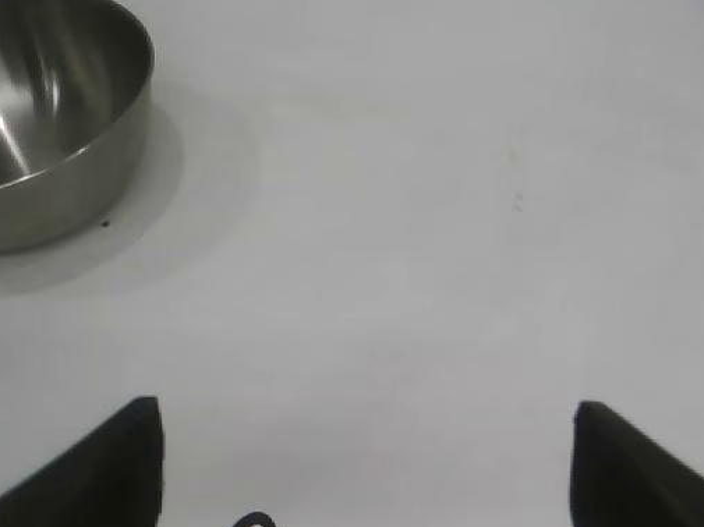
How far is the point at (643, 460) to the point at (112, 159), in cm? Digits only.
37
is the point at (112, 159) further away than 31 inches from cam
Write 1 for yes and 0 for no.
0
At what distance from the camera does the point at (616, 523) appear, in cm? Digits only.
10
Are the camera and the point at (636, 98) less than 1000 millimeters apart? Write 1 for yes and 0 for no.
1
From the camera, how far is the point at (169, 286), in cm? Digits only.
44
